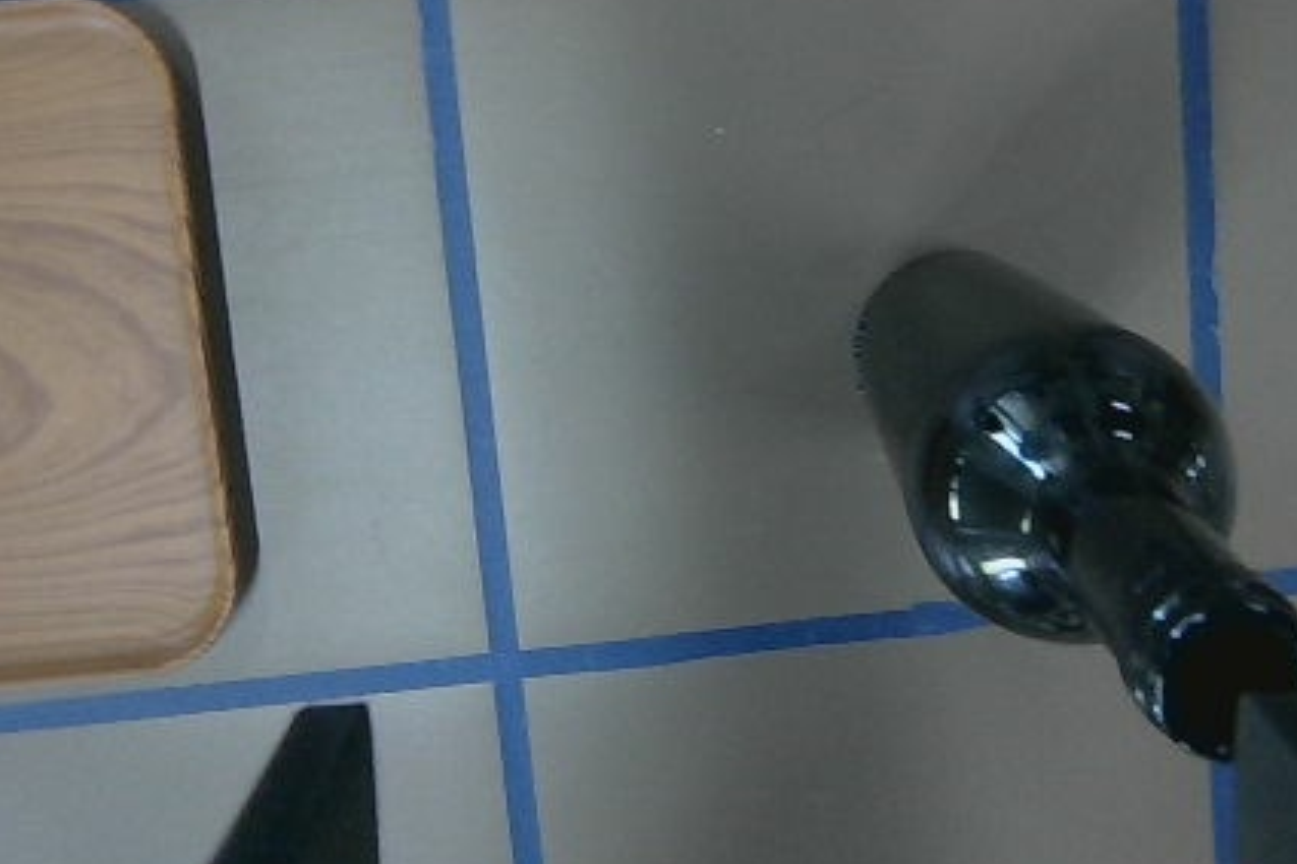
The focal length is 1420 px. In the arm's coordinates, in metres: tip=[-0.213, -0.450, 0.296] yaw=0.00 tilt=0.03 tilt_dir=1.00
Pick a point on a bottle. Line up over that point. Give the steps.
Bottle: at (1060, 459)
Where the gripper would land: (714, 323)
Offset right in the picture ≈ 0.068 m
Offset up in the picture ≈ -0.005 m
Picture right, in the arm's axes = (cos(yaw), sin(yaw)) = (cos(0.00), sin(0.00)) = (1.000, 0.000)
Picture up, in the arm's axes = (-sin(yaw), cos(yaw)) = (0.000, 1.000)
Move = offset right · picture right + offset up · picture up = 0.068 · (1.000, 0.000) + (-0.005) · (0.000, 1.000) = (0.068, -0.005) m
New position = tip + move = (-0.213, -0.450) + (0.068, -0.005) = (-0.145, -0.455) m
Distance to move = √(0.068² + (-0.005)²) = 0.068 m
Lined up already (within 0.02 m)? 0.068 ≥ 0.02, so no
